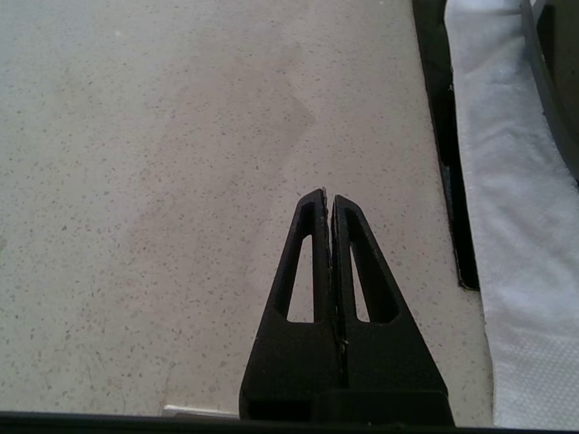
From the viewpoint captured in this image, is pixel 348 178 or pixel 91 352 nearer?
pixel 91 352

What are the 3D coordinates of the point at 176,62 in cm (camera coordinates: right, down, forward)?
(-11.7, -16.0, 40.7)

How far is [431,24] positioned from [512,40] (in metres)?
0.094

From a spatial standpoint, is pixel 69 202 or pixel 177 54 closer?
pixel 69 202

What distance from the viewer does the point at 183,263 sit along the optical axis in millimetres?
294

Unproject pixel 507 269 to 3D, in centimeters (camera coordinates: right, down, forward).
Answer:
(17.4, 4.2, 31.2)

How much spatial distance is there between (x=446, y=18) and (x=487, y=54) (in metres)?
0.084

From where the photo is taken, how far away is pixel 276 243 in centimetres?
30.7

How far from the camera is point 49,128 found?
354mm

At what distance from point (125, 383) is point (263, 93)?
0.928 feet

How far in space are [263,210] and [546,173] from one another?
25.7cm

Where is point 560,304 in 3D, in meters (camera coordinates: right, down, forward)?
(0.209, 0.068, 0.300)

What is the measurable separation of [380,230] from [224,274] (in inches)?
5.09

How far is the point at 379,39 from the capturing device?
45.3 cm

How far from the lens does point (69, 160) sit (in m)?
0.337

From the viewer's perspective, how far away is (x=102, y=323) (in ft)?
0.883

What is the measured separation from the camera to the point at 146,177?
331 millimetres

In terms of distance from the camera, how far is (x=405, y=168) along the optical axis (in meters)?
0.356

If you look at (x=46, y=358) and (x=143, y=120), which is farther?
(x=143, y=120)

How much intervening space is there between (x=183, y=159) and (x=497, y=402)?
1.000 ft

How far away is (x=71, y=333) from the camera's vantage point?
0.265 m
